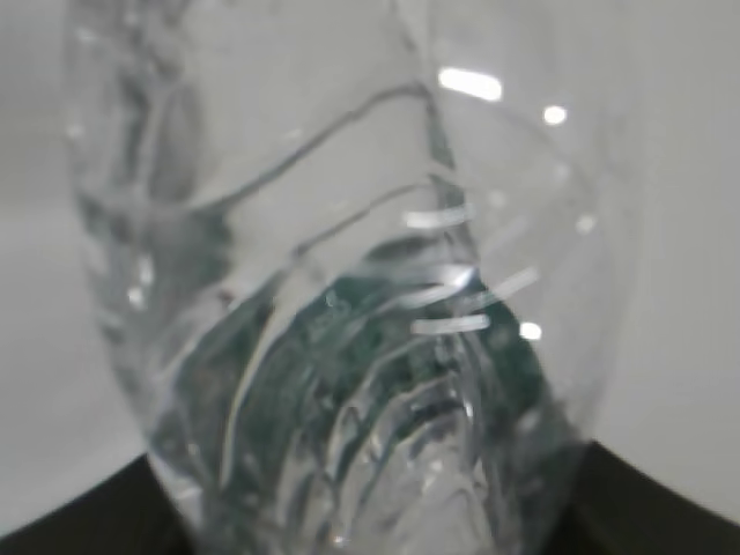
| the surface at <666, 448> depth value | 36.2 centimeters. |
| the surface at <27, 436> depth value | 20.4 centimeters. |
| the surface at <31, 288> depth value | 20.5 centimeters. |
